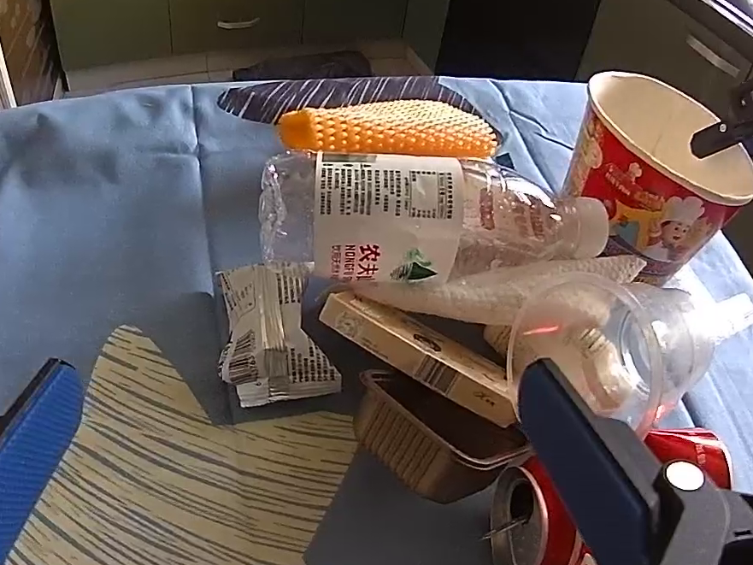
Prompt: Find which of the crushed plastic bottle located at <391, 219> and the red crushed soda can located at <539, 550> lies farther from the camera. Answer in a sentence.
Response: The farther one is the crushed plastic bottle.

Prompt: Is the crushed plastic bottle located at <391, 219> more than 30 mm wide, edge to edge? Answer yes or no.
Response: Yes

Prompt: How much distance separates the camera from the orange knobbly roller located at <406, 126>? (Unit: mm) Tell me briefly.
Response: About 328 mm from the camera.

